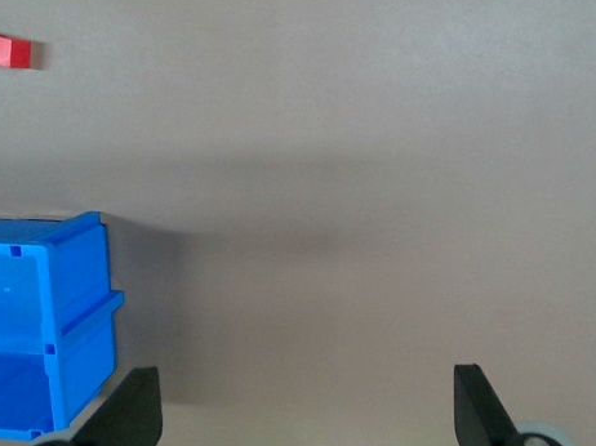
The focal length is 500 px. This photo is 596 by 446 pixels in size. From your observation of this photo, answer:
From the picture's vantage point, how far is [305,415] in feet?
2.43

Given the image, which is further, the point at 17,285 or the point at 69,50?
the point at 17,285

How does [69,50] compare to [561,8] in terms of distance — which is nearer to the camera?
[561,8]

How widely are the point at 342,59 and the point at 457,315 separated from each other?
364mm

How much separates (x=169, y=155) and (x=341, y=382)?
39.2 cm

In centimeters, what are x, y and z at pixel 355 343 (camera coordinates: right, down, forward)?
(8.0, 16.5, 69.5)

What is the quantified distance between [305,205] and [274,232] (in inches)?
2.25

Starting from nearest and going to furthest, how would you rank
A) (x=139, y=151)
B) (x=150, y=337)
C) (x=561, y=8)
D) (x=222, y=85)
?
(x=561, y=8)
(x=222, y=85)
(x=139, y=151)
(x=150, y=337)

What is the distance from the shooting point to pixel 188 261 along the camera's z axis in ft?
2.33

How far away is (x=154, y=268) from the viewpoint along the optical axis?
724 mm

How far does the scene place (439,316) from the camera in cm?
66.2

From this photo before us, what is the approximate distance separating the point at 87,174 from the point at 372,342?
1.489 ft

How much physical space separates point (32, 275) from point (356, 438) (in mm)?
520

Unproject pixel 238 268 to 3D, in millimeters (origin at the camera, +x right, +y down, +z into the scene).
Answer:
(-81, 62, 699)

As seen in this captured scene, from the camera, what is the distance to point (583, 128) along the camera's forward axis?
1.853ft

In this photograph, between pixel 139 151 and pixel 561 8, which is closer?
pixel 561 8

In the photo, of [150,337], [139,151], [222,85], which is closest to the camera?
[222,85]

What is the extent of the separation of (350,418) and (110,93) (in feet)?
1.83

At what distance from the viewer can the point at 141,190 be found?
697mm

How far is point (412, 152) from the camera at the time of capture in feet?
2.01

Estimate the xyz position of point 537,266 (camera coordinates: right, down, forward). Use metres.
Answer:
(0.306, 0.056, 0.619)

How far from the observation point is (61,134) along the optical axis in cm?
69.8

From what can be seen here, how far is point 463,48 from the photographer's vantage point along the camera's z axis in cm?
56.9
